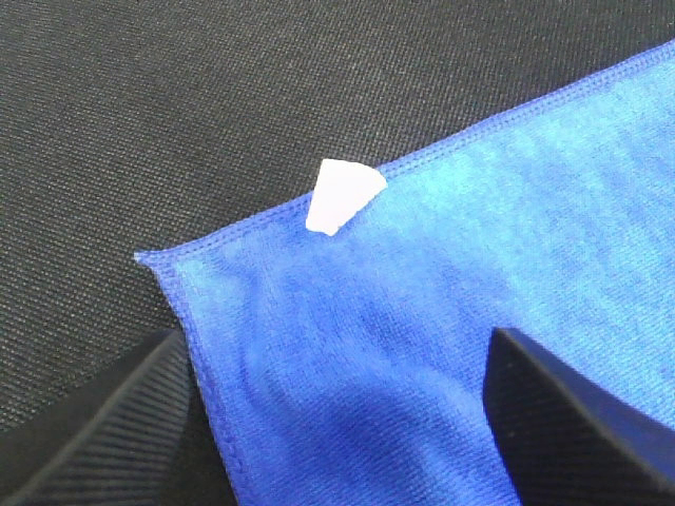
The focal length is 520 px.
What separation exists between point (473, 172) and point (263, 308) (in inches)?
3.41

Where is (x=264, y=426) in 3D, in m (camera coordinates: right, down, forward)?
(-0.021, 0.058, 0.153)

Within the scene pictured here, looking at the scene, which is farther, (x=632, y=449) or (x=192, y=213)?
(x=192, y=213)

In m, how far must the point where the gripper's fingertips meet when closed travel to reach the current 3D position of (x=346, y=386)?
0.038

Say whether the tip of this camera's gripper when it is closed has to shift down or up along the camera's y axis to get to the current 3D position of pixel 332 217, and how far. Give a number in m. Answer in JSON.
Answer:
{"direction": "up", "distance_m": 0.036}

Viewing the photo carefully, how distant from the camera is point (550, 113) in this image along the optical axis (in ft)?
0.633

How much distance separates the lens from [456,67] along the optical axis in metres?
0.208

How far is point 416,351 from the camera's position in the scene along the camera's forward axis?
0.159 meters

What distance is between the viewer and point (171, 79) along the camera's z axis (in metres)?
0.215

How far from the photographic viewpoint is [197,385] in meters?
0.159

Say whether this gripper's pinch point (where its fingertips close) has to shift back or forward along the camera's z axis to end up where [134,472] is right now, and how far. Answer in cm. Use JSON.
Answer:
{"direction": "back", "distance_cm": 2.9}

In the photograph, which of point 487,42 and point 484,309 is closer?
point 484,309

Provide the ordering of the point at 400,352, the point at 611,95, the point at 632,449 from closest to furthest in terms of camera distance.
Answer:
the point at 632,449
the point at 400,352
the point at 611,95

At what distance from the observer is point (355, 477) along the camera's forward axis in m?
0.145

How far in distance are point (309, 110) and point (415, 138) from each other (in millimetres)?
43

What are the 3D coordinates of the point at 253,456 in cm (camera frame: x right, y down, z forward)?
(-2.3, 6.4, 14.9)

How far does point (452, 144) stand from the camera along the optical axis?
0.621 feet

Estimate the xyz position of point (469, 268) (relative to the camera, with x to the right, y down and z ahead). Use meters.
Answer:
(0.044, 0.012, 0.169)

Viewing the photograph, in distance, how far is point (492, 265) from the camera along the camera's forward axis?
0.553 feet

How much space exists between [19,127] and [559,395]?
0.707 ft

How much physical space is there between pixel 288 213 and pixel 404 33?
3.75 inches

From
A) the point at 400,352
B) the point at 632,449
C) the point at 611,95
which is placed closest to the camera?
the point at 632,449

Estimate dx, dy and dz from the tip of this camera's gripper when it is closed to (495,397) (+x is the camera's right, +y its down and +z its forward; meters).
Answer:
(0.035, 0.005, -0.006)

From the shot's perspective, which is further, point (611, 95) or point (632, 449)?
point (611, 95)

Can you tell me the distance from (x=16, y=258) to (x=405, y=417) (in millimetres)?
144

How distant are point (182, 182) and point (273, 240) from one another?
4.4cm

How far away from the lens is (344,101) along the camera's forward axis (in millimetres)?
205
